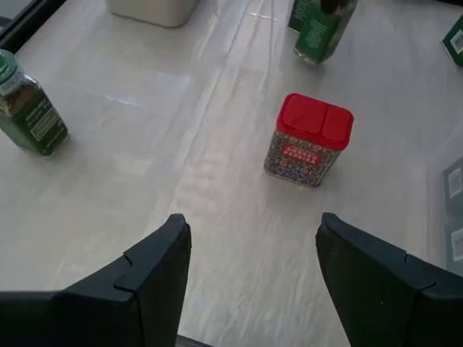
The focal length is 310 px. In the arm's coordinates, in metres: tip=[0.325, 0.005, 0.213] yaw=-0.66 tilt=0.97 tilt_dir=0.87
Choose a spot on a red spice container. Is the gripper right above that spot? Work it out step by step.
Red spice container: at (312, 134)
Where the gripper would land: (221, 330)
Gap right in the picture ≈ 0.074 m
Gap up in the picture ≈ 0.144 m
Picture right, in the arm's axes = (cos(yaw), sin(yaw)) = (cos(-0.66), sin(-0.66)) = (0.790, -0.613)
Picture up, in the arm's axes = (-sin(yaw), cos(yaw)) = (0.613, 0.790)
Move = gap right × picture right + gap up × picture up = 0.074 × (0.790, -0.613) + 0.144 × (0.613, 0.790) = (0.147, 0.068) m
New position = tip + move = (0.325, 0.005) + (0.147, 0.068) = (0.472, 0.073) m
Length of the move = √(0.147² + 0.068²) = 0.162 m
Lined up (within 0.02 m)? 0.162 ≥ 0.02, so no
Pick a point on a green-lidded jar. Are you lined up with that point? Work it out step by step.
Green-lidded jar: at (10, 95)
Where the gripper would land: (221, 330)
Gap right in the picture ≈ -0.197 m
Gap up in the picture ≈ 0.172 m
Picture right, in the arm's axes = (cos(yaw), sin(yaw)) = (cos(-0.66), sin(-0.66)) = (0.790, -0.613)
Picture up, in the arm's axes = (-sin(yaw), cos(yaw)) = (0.613, 0.790)
Move = gap right × picture right + gap up × picture up = -0.197 × (0.790, -0.613) + 0.172 × (0.613, 0.790) = (-0.050, 0.257) m
New position = tip + move = (0.325, 0.005) + (-0.050, 0.257) = (0.275, 0.262) m
Length of the move = √((-0.050)² + 0.257²) = 0.262 m
Lined up (within 0.02 m)? 0.262 ≥ 0.02, so no
